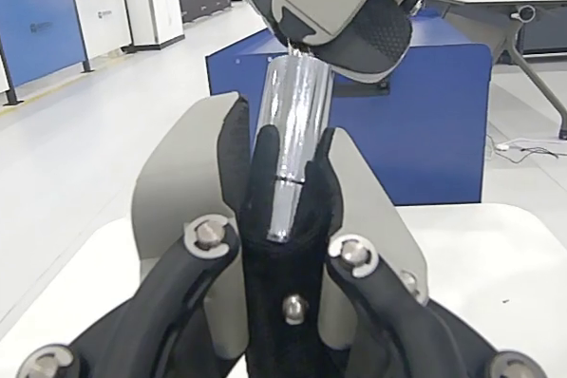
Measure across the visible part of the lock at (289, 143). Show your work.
Actual span ≈ 4.9 cm
Edges: (273, 240), (304, 53)
Span in the image = √((304 − 273)² + (240 − 53)²) = 190 px
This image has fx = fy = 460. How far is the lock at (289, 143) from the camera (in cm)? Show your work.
Distance = focal length × actual span ÷ span in the image = 460 × 4.9 ÷ 190 = 11.9 cm
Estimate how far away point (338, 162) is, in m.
0.11
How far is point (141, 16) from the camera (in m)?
5.96
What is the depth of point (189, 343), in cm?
8.0
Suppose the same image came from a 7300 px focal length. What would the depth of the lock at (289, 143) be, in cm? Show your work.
Distance = focal length × actual span ÷ span in the image = 7300 × 4.9 ÷ 190 = 188.3 cm
